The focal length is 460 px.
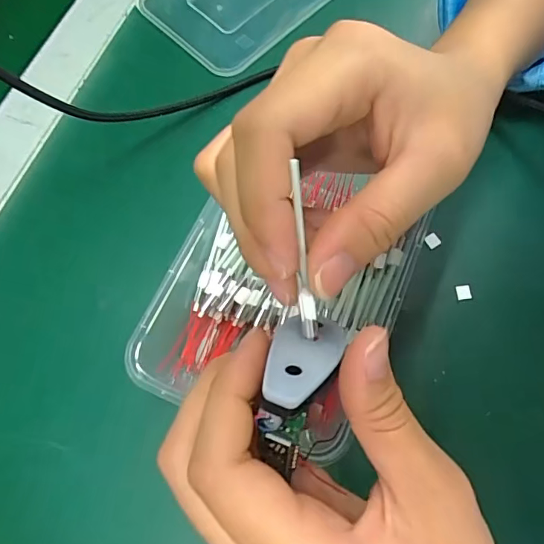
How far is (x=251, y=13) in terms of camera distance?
348 mm

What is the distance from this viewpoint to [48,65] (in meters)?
0.35

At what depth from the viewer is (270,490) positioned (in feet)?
0.43

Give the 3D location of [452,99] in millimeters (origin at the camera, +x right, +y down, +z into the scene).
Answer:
(59, -57, 143)

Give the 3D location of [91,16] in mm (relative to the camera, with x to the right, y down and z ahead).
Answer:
(-143, -204, 369)

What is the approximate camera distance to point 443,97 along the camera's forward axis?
0.14 meters

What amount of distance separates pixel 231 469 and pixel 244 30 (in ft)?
1.04

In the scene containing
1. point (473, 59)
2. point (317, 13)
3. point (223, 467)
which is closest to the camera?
point (223, 467)

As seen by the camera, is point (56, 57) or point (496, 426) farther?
point (56, 57)

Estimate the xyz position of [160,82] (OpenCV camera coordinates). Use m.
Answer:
(-0.084, -0.145, 0.351)

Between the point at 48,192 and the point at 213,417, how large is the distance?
23.5 centimetres

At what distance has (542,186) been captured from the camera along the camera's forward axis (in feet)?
0.94

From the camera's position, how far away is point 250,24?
34.3 cm

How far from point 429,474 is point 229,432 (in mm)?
60

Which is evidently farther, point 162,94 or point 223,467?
point 162,94

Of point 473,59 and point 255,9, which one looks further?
point 255,9

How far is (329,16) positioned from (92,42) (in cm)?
18.6

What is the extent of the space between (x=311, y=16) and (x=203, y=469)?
33.3cm

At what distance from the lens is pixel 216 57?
34.4cm

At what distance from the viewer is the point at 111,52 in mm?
359

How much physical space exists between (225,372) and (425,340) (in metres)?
0.16

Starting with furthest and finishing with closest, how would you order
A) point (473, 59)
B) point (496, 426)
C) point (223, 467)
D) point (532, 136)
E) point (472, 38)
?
point (532, 136) > point (496, 426) > point (472, 38) > point (473, 59) > point (223, 467)

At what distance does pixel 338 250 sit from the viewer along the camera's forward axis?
13.6cm
